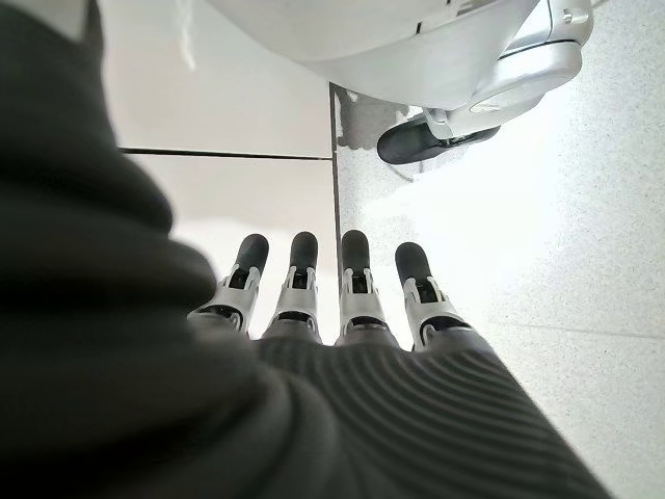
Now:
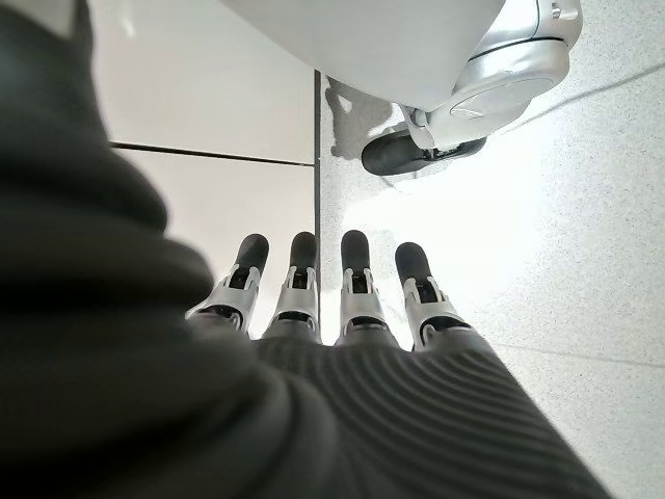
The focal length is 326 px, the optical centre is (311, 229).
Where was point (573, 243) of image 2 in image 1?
[592, 222]
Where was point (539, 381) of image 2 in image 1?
[563, 358]
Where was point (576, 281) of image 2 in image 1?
[597, 259]
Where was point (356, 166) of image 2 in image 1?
[373, 157]
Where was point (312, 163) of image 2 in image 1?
[330, 157]
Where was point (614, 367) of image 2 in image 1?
[638, 342]
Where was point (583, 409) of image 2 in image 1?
[608, 384]
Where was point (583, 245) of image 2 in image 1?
[603, 223]
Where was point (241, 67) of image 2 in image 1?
[263, 71]
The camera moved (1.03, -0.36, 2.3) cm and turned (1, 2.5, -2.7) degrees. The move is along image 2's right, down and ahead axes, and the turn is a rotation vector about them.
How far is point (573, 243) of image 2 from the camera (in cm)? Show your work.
Match in image 1: (592, 222)
Lens distortion: too large to triangulate
Depth by eye ≈ 51.2 cm
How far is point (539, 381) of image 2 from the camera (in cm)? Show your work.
Match in image 1: (563, 358)
Lens distortion: too large to triangulate
Depth by eye ≈ 54.6 cm
